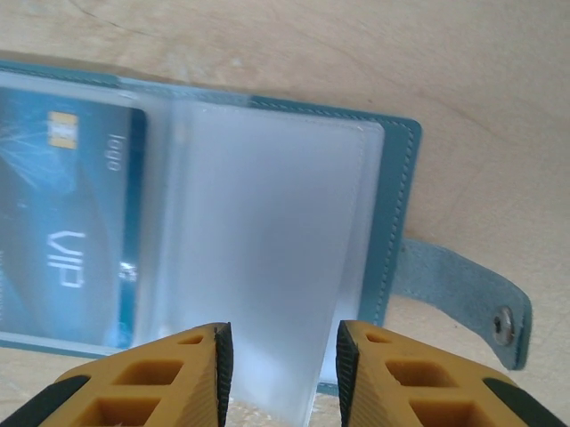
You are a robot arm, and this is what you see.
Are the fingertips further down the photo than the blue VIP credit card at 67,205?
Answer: yes
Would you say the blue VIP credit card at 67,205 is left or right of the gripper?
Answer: left
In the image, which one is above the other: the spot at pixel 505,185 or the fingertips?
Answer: the spot at pixel 505,185
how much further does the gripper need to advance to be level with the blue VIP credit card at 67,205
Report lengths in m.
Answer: 0.038 m
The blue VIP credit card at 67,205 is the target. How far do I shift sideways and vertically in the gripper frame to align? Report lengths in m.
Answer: left: 0.075 m / up: 0.021 m
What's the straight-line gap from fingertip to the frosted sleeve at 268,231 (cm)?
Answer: 4.0 cm
